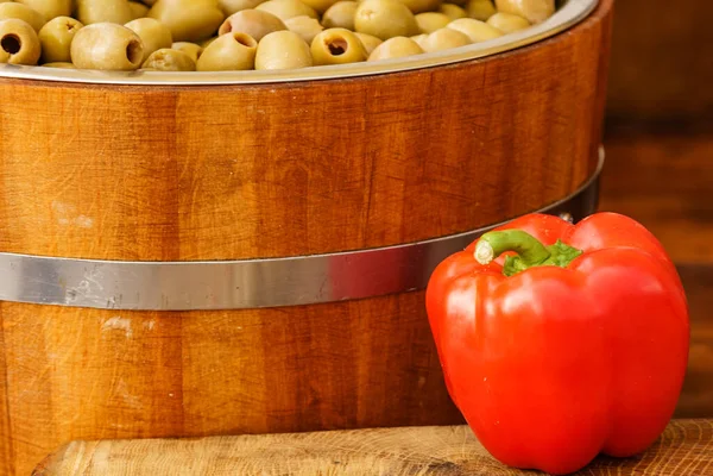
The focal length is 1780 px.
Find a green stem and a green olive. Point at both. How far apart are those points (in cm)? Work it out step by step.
Green stem: at (523, 251), depth: about 58.5 cm
Green olive: at (107, 48), depth: about 63.4 cm
Difference across the image: about 16.1 cm
Depth difference = 63.4 - 58.5 = 4.9 cm
Straight-line distance = sqrt(difference across the image^2 + depth difference^2) = sqrt(16.1^2 + 4.9^2) = 16.8 cm
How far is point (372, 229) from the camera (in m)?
0.641
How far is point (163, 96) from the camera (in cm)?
60.9
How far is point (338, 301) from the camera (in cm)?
64.4
